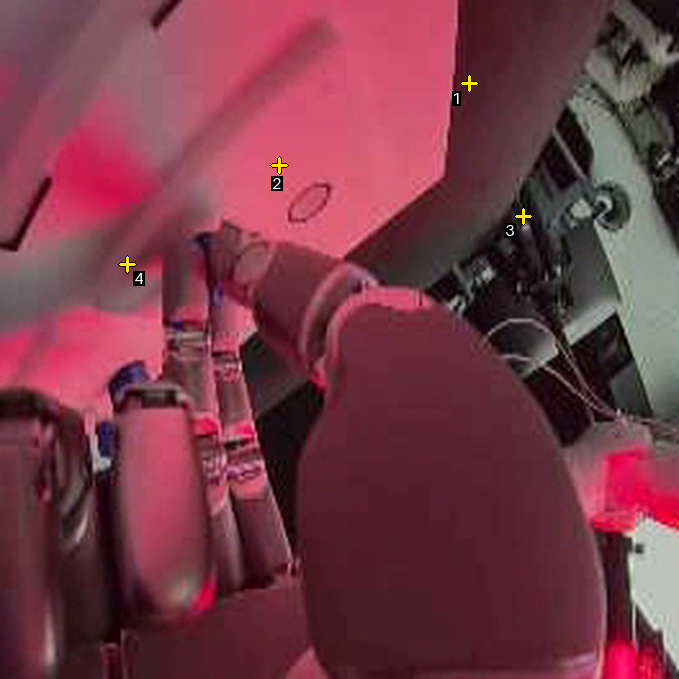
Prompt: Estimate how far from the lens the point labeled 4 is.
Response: 0.108 m

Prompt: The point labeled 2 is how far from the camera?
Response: 0.123 m

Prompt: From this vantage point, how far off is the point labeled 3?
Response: 0.546 m

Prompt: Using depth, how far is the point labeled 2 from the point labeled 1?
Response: 0.108 m

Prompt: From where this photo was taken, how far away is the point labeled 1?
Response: 0.156 m

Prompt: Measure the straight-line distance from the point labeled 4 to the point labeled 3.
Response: 0.606 m

